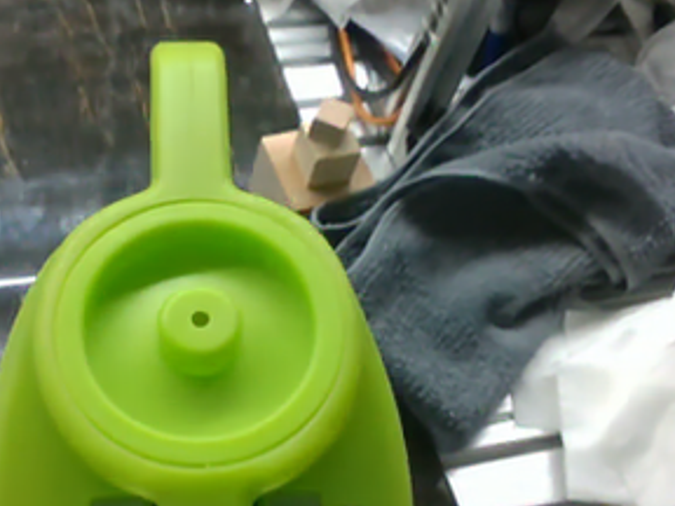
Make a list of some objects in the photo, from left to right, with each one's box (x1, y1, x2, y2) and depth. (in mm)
- small wooden block: [248, 131, 375, 216], 652 mm
- small wooden block: [293, 131, 361, 190], 630 mm
- small wooden block: [307, 98, 356, 145], 616 mm

